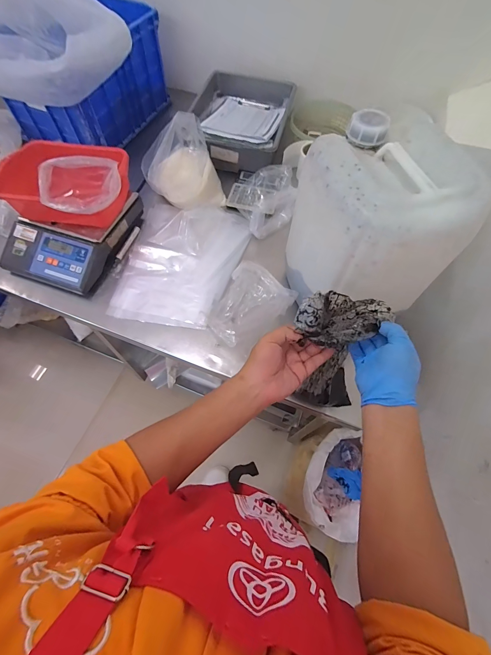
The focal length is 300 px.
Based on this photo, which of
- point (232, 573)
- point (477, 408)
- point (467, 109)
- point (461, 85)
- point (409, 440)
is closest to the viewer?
point (232, 573)

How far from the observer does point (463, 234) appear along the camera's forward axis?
455 millimetres

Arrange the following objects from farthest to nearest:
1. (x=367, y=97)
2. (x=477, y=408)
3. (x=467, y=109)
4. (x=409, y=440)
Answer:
1. (x=367, y=97)
2. (x=467, y=109)
3. (x=477, y=408)
4. (x=409, y=440)

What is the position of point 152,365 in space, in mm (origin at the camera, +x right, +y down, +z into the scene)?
(-425, 171, 1356)

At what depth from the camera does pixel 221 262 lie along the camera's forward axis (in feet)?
2.628

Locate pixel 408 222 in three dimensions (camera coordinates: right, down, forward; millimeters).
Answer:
(231, -149, 421)

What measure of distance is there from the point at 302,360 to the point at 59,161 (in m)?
0.662

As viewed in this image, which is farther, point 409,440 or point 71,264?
point 71,264

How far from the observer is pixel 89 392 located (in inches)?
87.74

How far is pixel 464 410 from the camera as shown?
0.756 meters

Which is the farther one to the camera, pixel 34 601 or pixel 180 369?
pixel 180 369

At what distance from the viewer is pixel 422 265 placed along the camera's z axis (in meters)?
0.502

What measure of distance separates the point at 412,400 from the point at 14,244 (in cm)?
95.4

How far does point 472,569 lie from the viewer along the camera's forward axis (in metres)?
0.544

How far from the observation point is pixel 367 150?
52.8cm

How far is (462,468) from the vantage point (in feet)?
2.179

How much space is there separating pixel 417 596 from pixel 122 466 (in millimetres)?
339

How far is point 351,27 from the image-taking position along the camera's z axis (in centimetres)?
100.7

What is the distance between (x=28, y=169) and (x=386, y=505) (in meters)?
1.017

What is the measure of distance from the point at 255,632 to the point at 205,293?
2.168ft

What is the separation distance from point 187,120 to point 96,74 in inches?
12.34

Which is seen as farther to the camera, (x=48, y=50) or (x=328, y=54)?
(x=328, y=54)

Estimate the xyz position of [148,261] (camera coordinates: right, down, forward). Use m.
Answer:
(-0.264, -0.181, 0.813)
